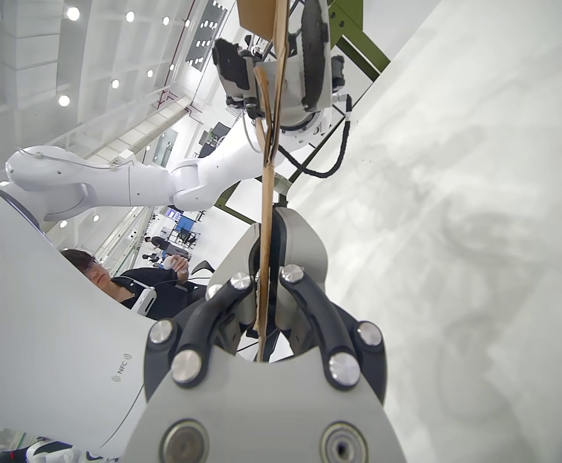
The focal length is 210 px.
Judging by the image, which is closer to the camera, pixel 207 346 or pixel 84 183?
pixel 207 346

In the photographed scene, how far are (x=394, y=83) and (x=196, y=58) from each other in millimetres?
6884

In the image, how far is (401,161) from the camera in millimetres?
306

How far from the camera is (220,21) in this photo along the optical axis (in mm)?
4872

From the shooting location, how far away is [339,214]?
39.5 cm

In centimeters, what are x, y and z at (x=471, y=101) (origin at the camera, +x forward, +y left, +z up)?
(23.5, -25.7, 16.0)

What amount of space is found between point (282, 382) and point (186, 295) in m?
1.18

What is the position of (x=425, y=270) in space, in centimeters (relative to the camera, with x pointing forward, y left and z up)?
(22.0, -17.1, -4.6)

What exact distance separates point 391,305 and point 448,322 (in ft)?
0.20

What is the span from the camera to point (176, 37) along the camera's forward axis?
16.453ft

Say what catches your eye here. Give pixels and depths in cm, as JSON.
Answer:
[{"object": "carton", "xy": [265, 211], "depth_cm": 10.4}]

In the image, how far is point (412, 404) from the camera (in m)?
0.18

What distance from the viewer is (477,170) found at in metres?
0.21

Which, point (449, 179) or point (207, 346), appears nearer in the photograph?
point (207, 346)

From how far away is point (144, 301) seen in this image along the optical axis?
2.818 ft

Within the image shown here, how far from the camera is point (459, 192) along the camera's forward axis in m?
0.22

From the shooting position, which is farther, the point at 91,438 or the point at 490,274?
the point at 91,438

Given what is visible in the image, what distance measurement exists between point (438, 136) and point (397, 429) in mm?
340
